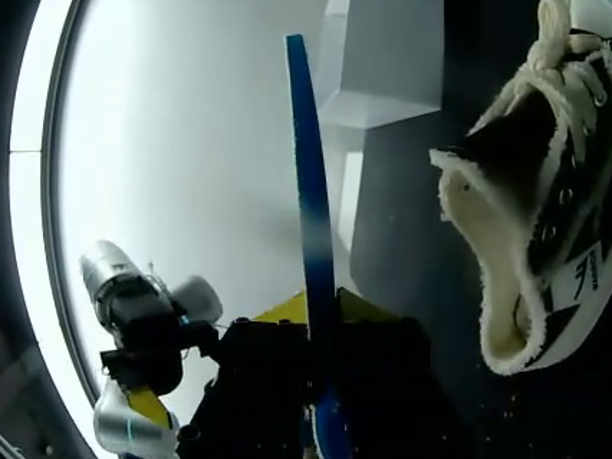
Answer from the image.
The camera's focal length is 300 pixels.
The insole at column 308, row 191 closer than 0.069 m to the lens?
No

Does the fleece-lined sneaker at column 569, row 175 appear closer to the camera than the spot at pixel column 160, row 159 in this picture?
Yes

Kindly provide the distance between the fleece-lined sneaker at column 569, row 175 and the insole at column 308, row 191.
Around 110 mm

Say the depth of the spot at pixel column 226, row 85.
Around 1430 mm

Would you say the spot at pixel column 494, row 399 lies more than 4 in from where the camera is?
Yes

